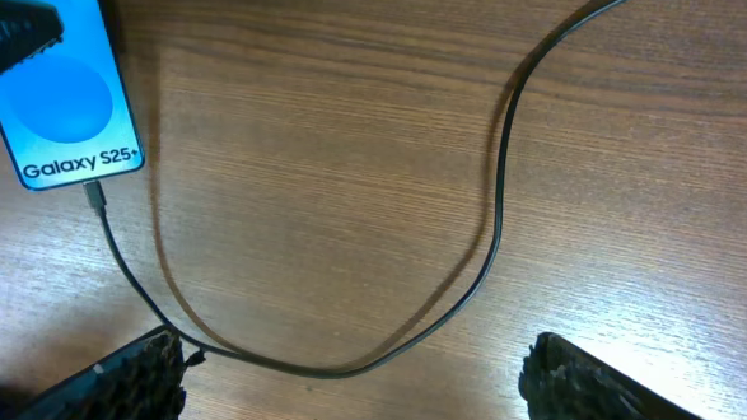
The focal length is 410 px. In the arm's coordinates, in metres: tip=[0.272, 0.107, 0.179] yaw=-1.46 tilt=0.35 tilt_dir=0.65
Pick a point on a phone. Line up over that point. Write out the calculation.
Phone: at (56, 97)
Where the gripper would land: (413, 214)
Error right in the image ≈ -0.232 m
Error up in the image ≈ 0.077 m
Image right, in the arm's axes = (cos(yaw), sin(yaw)) = (cos(-1.46), sin(-1.46)) = (0.111, -0.994)
Image up, in the arm's axes = (-sin(yaw), cos(yaw)) = (0.994, 0.111)
Move = error right × image right + error up × image up = -0.232 × (0.111, -0.994) + 0.077 × (0.994, 0.111) = (0.051, 0.239) m
New position = tip + move = (0.272, 0.107) + (0.051, 0.239) = (0.323, 0.346) m
Distance to move = √(0.051² + 0.239²) = 0.244 m
Lined up already (within 0.02 m)? 0.244 ≥ 0.02, so no
